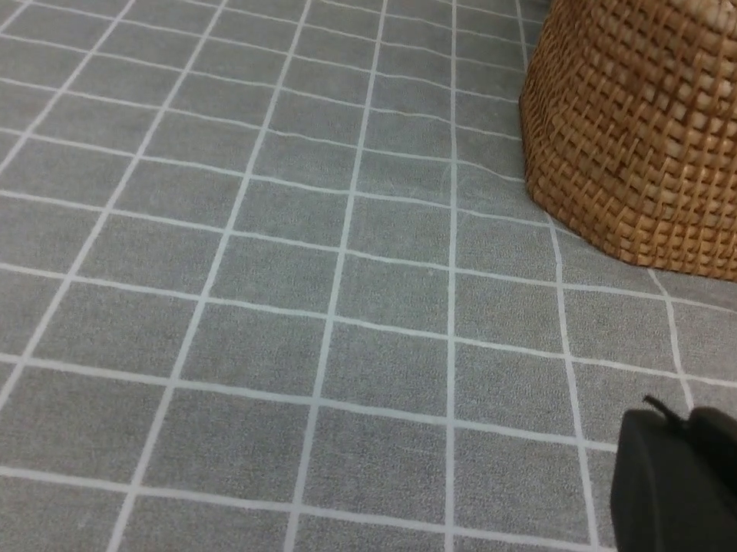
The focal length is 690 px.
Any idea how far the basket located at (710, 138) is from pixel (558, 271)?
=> 8.2 cm
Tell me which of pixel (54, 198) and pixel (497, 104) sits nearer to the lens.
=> Pixel (54, 198)
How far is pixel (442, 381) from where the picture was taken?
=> 25.3 cm
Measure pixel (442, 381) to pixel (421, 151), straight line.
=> 14.6 cm
